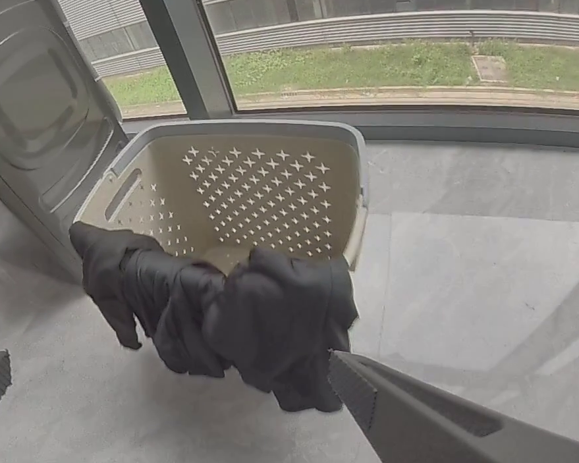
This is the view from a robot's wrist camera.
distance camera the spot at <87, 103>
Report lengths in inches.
About 26.0 in

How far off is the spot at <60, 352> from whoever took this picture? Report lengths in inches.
About 26.2 in

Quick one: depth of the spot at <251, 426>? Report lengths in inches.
About 22.5 in

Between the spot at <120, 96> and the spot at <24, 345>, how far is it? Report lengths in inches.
About 34.9 in

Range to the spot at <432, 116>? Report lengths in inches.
About 35.8 in

